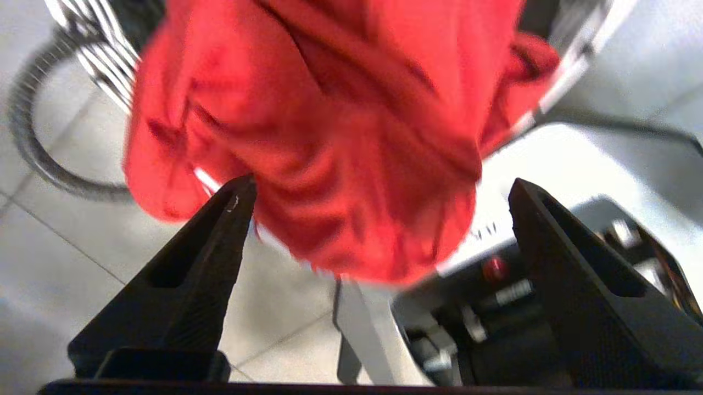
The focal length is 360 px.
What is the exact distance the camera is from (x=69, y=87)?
1.793 ft

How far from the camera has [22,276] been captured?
0.72 m

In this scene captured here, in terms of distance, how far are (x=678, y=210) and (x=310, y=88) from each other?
0.39m

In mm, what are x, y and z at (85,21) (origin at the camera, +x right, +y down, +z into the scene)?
(-187, -123, 249)

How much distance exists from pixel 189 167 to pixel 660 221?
1.455 ft

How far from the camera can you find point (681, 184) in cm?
35.0

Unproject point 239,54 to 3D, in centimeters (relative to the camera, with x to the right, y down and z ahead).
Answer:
(-6.3, -8.0, 19.8)

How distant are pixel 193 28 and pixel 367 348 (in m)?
0.42

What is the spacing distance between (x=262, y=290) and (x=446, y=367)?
395 millimetres

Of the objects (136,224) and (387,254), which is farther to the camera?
(136,224)

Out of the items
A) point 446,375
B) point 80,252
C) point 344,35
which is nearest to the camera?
point 344,35

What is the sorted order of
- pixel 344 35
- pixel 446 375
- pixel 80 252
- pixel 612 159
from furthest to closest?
1. pixel 80 252
2. pixel 446 375
3. pixel 612 159
4. pixel 344 35

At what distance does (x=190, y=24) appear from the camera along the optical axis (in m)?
0.19

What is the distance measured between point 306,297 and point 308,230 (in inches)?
22.40

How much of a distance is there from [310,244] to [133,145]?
0.433ft

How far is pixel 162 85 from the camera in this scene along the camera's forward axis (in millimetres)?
231

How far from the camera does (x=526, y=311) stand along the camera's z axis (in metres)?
0.43

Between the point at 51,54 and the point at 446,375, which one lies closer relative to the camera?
the point at 51,54

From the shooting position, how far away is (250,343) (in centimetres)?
80.5

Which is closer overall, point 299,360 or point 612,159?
point 612,159

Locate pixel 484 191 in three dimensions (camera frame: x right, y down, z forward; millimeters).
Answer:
(137, -7, 376)

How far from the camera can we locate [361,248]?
8.05 inches

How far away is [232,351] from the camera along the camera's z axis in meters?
0.83
